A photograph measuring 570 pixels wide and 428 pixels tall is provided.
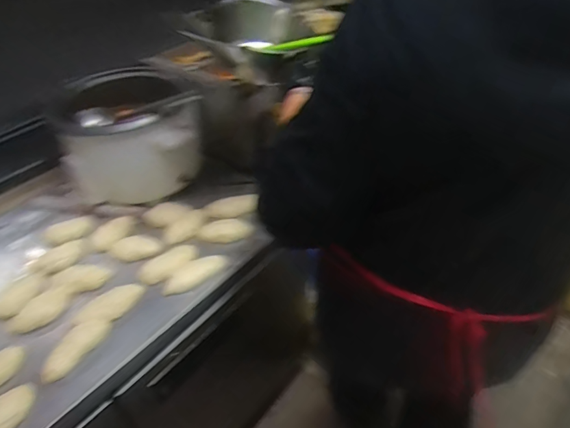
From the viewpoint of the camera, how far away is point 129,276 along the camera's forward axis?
2.868ft

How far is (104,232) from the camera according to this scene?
0.983 m

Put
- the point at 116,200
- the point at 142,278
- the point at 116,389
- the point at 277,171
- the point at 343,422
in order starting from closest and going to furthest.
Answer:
the point at 277,171 < the point at 116,389 < the point at 142,278 < the point at 116,200 < the point at 343,422

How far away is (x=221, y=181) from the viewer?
1129 millimetres

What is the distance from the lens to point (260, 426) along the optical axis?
1.374m

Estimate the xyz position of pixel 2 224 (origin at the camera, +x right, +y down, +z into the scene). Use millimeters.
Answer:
(-664, 25, 1003)

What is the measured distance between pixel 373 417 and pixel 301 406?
22.6cm

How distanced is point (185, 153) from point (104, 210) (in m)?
0.236

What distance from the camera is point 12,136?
0.825 m

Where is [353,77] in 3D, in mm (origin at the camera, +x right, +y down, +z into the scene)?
(70, -139, 434)

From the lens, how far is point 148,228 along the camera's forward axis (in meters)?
1.006

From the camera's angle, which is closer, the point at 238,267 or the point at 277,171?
the point at 277,171

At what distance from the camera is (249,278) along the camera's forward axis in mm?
952

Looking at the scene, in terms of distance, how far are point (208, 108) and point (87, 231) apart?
40.7 cm

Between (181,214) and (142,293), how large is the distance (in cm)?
21.5

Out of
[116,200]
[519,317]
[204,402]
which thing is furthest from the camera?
[116,200]

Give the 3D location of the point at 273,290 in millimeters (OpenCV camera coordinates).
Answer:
(-29, 184, 1028)

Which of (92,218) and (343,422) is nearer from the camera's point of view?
(92,218)

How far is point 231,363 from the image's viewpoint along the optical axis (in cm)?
101.5

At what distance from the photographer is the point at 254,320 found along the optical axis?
101.8 centimetres

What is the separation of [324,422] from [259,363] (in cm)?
34.9

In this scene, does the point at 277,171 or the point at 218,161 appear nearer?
the point at 277,171

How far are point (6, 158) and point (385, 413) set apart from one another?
3.818 feet
